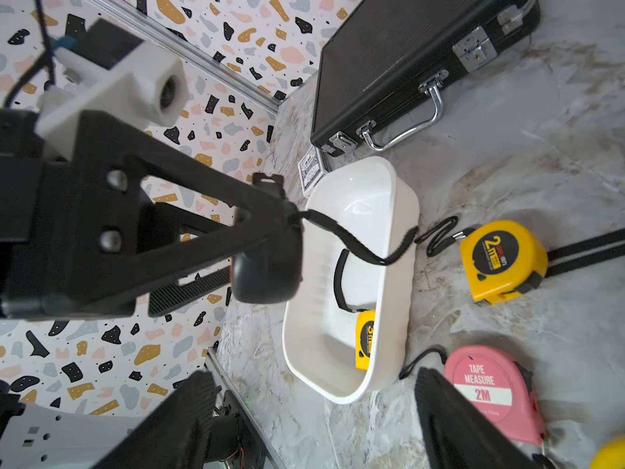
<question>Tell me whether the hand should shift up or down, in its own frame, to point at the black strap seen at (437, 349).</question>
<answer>Down</answer>
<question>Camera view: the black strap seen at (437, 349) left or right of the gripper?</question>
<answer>Right</answer>
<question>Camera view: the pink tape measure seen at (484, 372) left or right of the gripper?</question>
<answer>Right</answer>
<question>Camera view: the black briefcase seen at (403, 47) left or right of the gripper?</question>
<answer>Right</answer>
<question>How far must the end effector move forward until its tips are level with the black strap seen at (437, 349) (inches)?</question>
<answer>4.7 inches</answer>
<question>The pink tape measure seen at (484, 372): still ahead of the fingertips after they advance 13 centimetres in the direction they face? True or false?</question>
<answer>False</answer>
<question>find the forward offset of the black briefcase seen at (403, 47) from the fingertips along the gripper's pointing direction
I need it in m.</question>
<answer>0.301 metres</answer>
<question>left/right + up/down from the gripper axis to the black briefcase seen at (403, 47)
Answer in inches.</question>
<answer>Right by 3.9 inches, up by 5.1 inches</answer>
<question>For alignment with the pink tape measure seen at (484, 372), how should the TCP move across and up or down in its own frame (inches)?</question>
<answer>Right by 5.0 inches, down by 3.6 inches</answer>
